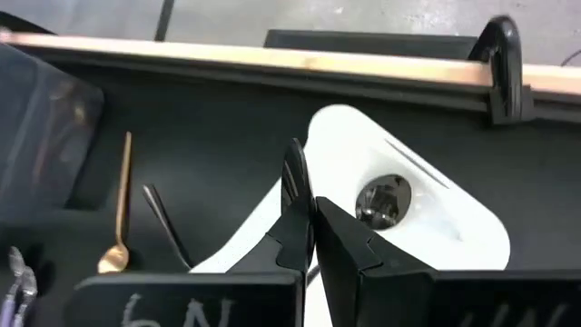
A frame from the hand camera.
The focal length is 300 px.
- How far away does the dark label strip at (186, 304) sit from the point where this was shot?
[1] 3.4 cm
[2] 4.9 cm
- [1] 3.4 cm
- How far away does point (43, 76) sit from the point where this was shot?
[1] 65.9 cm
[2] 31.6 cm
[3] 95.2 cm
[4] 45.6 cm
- [2] 31.6 cm
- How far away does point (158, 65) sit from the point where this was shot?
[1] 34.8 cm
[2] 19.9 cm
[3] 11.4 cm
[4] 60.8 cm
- [1] 34.8 cm
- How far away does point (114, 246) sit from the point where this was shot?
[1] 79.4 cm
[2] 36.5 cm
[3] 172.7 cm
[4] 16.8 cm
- [2] 36.5 cm
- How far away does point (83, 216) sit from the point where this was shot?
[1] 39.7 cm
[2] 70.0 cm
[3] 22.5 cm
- [1] 39.7 cm
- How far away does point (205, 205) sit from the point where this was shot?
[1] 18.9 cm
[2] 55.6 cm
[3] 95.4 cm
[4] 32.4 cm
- [4] 32.4 cm
